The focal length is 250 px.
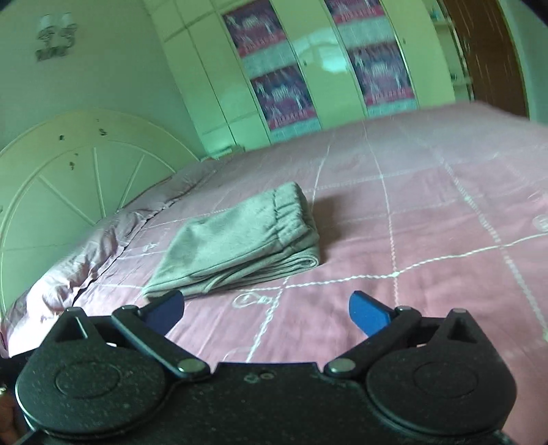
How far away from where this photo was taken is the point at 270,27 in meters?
1.416

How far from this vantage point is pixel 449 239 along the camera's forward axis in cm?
28.4

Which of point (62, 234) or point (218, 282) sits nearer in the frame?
point (218, 282)

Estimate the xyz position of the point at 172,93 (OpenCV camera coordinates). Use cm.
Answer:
(-79.0, -115.0, 176.1)

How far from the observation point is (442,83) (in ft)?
4.235

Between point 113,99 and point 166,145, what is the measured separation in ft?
1.724

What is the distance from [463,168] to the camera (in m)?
0.410

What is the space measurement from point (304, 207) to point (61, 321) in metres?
0.402

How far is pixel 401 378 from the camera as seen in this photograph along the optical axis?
4.8 centimetres

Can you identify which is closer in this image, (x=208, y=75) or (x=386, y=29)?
(x=386, y=29)

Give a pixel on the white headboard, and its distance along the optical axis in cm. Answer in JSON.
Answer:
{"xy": [68, 163], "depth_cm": 93.3}

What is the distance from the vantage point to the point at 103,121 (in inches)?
44.76

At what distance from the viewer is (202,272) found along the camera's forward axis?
0.380 meters

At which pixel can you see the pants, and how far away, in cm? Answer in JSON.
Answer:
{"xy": [239, 240], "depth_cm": 43.8}

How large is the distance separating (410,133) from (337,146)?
10.46 inches

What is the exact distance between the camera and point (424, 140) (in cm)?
61.8

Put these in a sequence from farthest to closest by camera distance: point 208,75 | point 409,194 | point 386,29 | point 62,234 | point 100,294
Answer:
point 208,75 → point 386,29 → point 62,234 → point 100,294 → point 409,194

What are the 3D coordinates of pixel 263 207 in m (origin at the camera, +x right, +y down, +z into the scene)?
(-0.011, -0.050, 0.478)

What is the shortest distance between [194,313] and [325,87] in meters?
1.770
